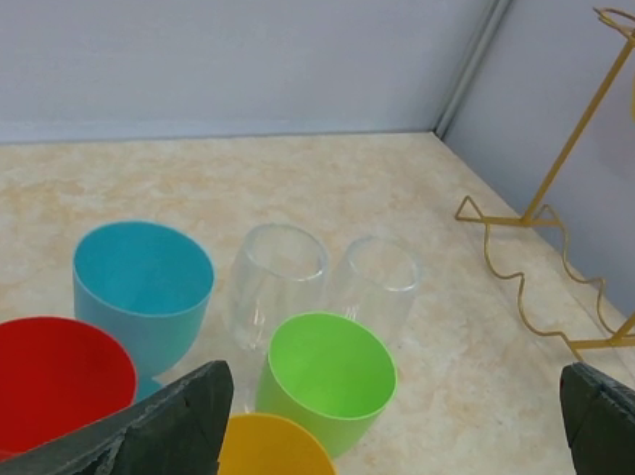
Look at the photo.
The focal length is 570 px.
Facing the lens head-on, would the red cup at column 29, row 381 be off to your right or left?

Right.

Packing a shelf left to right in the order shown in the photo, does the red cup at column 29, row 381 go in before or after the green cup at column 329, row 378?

Before.

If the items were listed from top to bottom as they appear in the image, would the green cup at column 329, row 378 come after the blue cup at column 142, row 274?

Yes.

